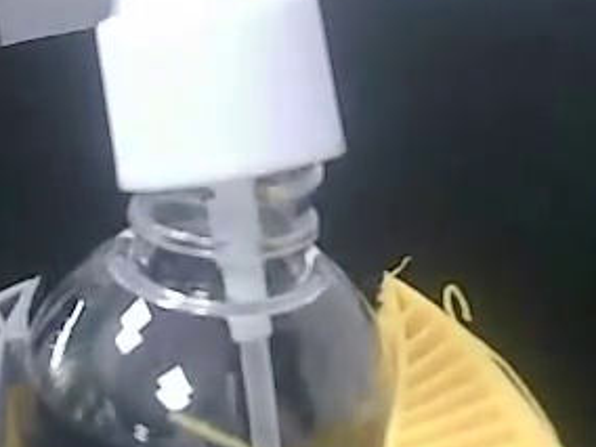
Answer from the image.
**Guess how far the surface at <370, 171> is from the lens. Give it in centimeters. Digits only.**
43.1

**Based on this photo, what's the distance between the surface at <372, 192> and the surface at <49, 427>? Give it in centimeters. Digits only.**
32.3

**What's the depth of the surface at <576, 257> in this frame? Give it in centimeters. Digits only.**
38.4

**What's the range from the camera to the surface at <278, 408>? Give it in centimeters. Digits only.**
9.8

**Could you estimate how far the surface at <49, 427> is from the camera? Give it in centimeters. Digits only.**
10.2

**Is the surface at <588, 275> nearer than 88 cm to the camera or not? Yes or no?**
yes

